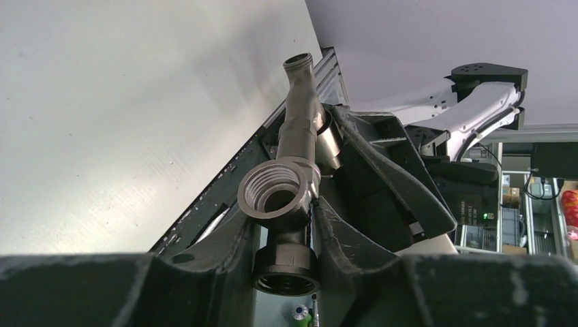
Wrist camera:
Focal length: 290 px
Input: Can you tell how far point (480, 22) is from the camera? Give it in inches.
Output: 24.8 inches.
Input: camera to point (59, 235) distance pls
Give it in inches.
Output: Maybe 12.4 inches.
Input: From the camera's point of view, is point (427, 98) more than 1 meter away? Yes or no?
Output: No.
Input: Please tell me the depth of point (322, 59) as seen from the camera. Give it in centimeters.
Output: That's 77.9 centimeters.
